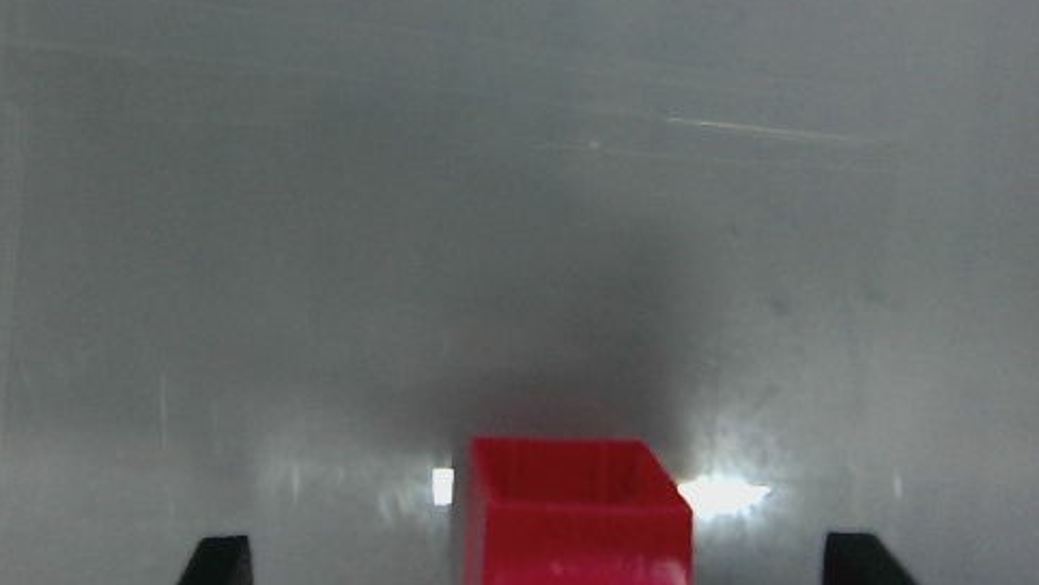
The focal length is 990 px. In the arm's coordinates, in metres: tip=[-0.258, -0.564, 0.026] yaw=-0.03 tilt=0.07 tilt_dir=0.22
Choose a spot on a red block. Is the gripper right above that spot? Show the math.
Red block: at (577, 525)
Going straight down, the gripper lands at: (542, 553)
Offset right in the image ≈ 0.003 m
Offset up in the image ≈ 0.012 m
Image right, in the arm's axes = (cos(yaw), sin(yaw)) = (cos(-0.03), sin(-0.03)) = (1.000, -0.030)
Image up, in the arm's axes = (-sin(yaw), cos(yaw)) = (0.030, 1.000)
Move = offset right × image right + offset up × image up = 0.003 × (1.000, -0.030) + 0.012 × (0.030, 1.000) = (0.003, 0.012) m
New position = tip + move = (-0.258, -0.564) + (0.003, 0.012) = (-0.255, -0.552) m
Length of the move = √(0.003² + 0.012²) = 0.012 m
Lined up (within 0.02 m)? 0.012 < 0.02, so yes
